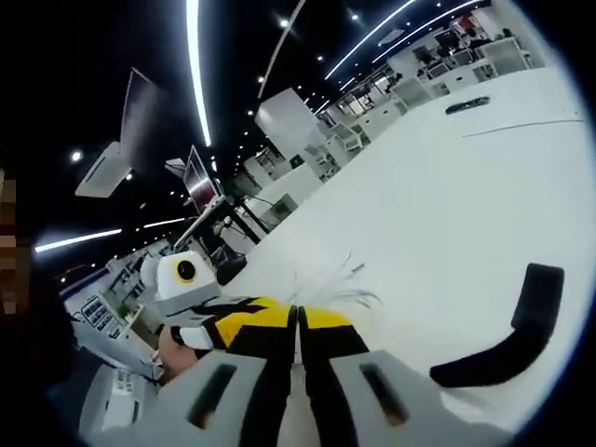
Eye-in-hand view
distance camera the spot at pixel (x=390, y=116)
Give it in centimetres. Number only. 202.9
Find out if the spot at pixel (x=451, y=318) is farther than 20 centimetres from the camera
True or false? False.
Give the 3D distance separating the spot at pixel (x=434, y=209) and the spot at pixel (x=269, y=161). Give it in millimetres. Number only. 5143
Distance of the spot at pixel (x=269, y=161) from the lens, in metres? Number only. 4.991
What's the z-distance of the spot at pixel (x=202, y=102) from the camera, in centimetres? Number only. 242.0
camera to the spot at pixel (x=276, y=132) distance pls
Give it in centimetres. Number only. 443.2
